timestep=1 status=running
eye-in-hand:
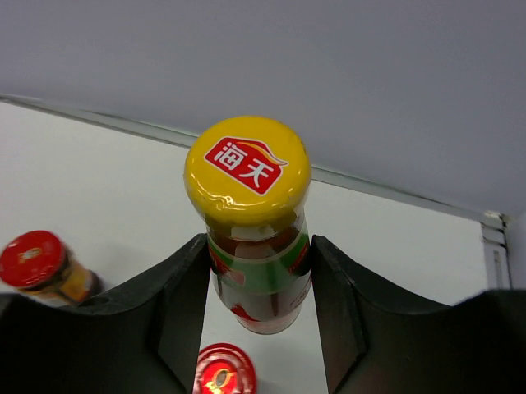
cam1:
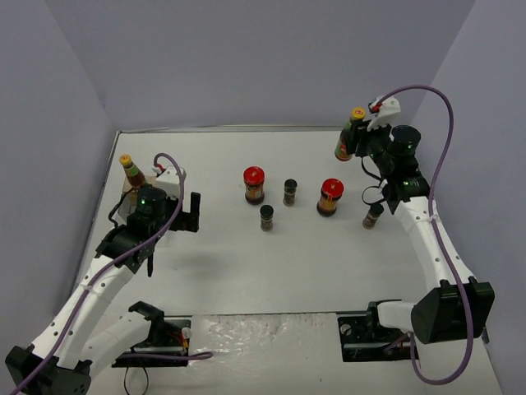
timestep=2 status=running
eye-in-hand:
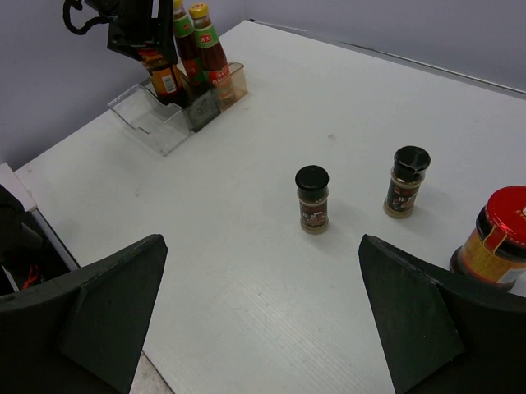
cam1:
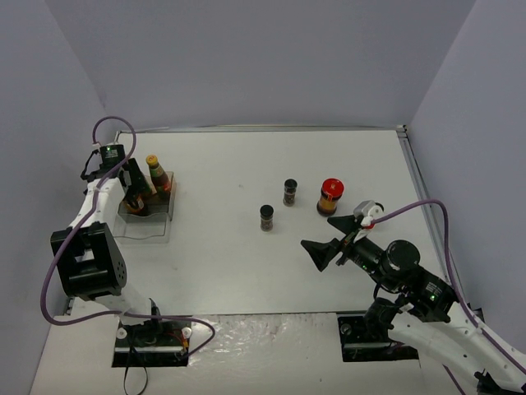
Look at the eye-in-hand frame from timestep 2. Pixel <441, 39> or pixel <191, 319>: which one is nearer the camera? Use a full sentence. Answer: Weighing pixel <441, 39> against pixel <191, 319> for camera distance, the nearer is pixel <191, 319>.
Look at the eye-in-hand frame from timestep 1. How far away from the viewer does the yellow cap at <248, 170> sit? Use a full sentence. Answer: Relative to the camera, the yellow cap at <248, 170> sits at a depth of 79 millimeters.
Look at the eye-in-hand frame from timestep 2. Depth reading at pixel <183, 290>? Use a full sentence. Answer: From the lens, pixel <183, 290> is about 437 millimeters away.
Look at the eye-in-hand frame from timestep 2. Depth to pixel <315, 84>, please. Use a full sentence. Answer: Relative to the camera, pixel <315, 84> sits at a depth of 672 millimeters.
